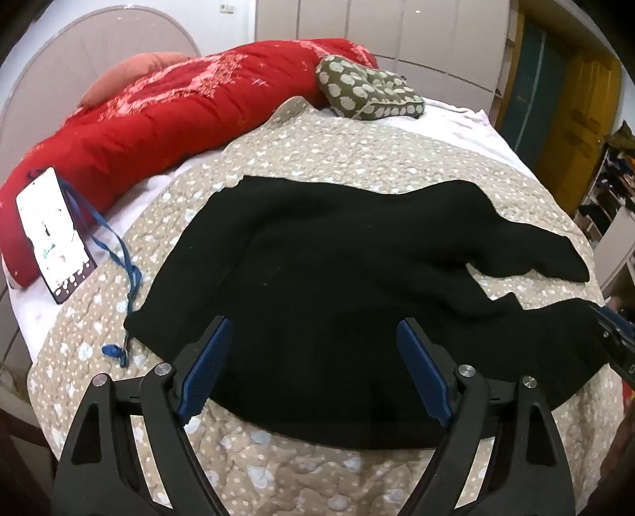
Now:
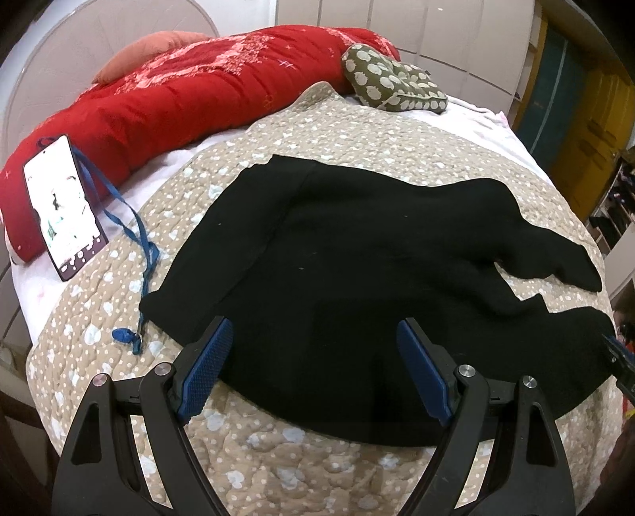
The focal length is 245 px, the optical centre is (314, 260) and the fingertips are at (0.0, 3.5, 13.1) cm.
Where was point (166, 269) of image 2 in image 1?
[147, 290]
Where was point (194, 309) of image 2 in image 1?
[170, 326]
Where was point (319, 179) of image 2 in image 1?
[286, 197]
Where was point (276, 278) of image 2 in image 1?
[241, 295]
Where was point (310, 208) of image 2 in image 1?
[274, 227]
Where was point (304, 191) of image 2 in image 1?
[271, 210]
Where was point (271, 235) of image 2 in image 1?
[239, 254]
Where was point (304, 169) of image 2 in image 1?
[272, 188]
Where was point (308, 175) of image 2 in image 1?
[275, 194]
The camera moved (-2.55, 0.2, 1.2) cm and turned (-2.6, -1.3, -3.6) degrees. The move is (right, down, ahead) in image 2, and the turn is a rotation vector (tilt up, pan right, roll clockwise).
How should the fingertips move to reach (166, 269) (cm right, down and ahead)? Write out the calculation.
In image 1: (147, 290)
Lens distortion: too large to triangulate
Depth by eye ≈ 18.1 cm
Right of the camera ≈ -12.6 cm
Down from the camera ≈ 0.8 cm
From the fingertips = (right, down, depth) - fingertips = (-12.6, 0.8, 18.1) - (0.0, 3.5, 13.1) = (-12.6, -2.7, 5.0) cm
Is that point where the fingertips would close? no
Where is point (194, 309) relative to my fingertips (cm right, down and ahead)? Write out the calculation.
In image 1: (170, 326)
Lens distortion: too large to triangulate
Depth by eye ≈ 14.9 cm
Right of the camera ≈ -8.1 cm
Down from the camera ≈ 3.4 cm
From the fingertips = (right, down, depth) - fingertips = (-8.1, 3.4, 14.9) - (0.0, 3.5, 13.1) = (-8.1, -0.1, 1.8) cm
Is that point where the fingertips would close? no
